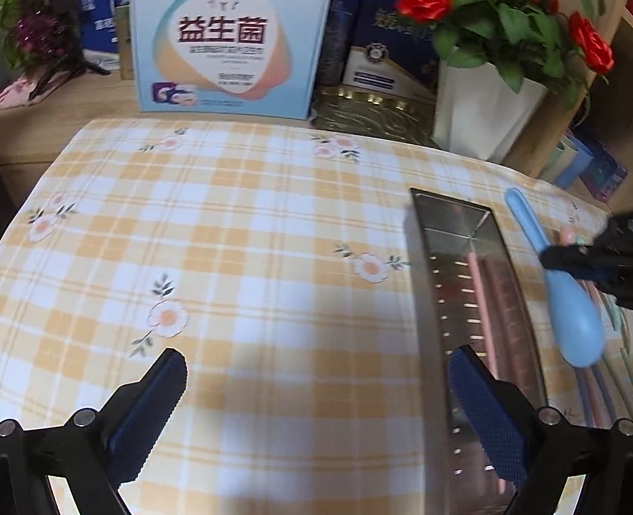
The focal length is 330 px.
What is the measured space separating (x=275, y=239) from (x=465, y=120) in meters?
0.327

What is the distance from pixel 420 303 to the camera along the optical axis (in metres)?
0.241

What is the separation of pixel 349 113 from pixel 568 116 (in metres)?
0.356

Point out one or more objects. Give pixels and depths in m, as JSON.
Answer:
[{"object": "pink chopstick", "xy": [481, 295], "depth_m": 0.273}, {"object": "long steel tray", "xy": [429, 274], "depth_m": 0.229}, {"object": "blue-and-white box", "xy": [233, 42], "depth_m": 0.358}, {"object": "blue spoon", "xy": [566, 305], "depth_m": 0.169}]

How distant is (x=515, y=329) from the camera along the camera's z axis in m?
0.224

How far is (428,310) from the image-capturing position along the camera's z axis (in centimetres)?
22.1

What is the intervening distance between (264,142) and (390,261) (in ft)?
0.671

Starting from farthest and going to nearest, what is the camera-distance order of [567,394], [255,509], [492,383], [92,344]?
[567,394] → [92,344] → [255,509] → [492,383]

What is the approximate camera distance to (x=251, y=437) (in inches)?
6.83

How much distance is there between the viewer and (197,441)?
165 millimetres

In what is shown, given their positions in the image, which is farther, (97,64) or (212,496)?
(97,64)

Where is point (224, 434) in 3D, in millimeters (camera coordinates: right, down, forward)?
(-56, 108, 172)

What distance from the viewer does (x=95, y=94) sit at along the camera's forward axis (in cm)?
45.4

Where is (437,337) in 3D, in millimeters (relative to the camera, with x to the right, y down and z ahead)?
(80, 52, 199)

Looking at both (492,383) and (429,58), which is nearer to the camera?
(492,383)

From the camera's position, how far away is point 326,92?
53.9cm

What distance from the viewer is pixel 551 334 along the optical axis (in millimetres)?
263

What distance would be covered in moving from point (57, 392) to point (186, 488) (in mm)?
112
